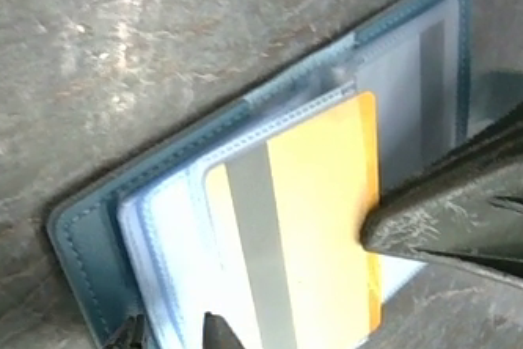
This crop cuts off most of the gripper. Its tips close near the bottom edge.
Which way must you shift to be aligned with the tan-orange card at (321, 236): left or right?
right

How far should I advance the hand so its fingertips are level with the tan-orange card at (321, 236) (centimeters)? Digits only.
3.6

